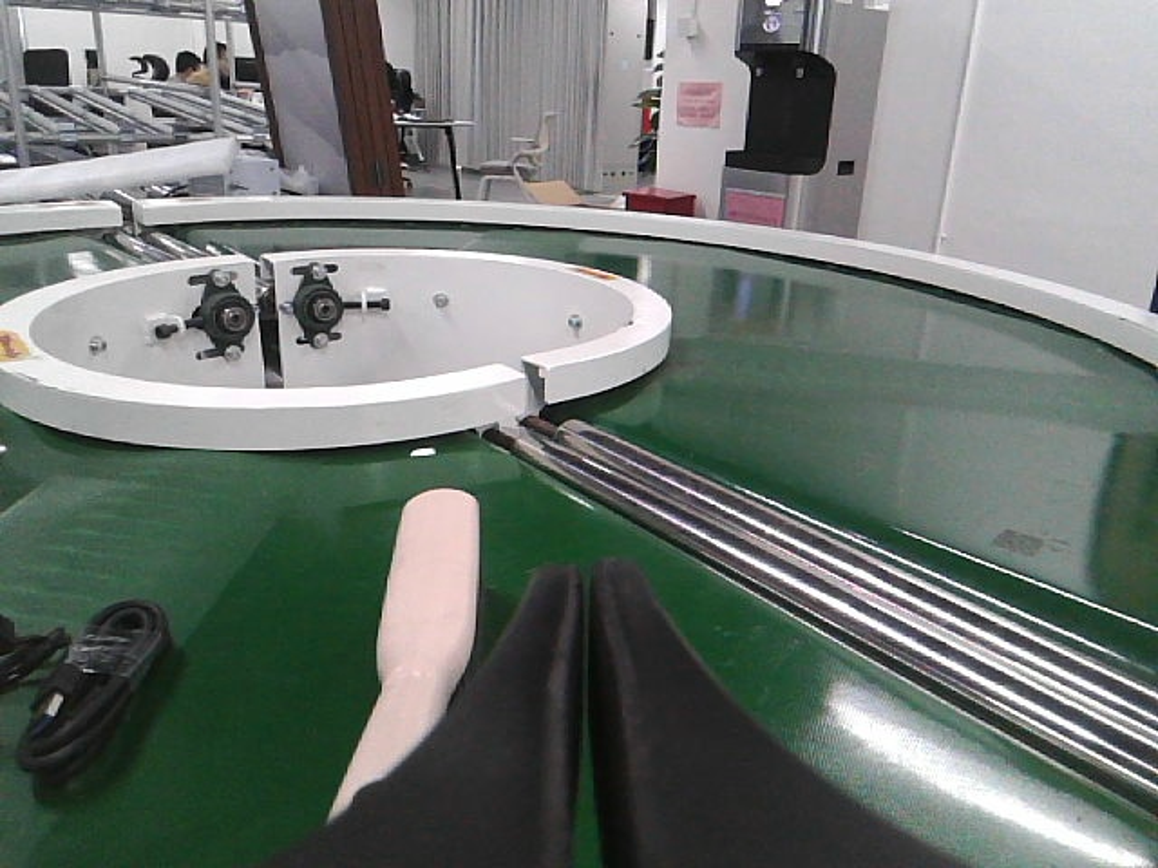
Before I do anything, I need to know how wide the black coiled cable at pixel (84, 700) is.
roughly 1.2 in
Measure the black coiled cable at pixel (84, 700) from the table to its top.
roughly 0.9 in
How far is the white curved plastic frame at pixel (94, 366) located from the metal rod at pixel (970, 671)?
roughly 32.8 in
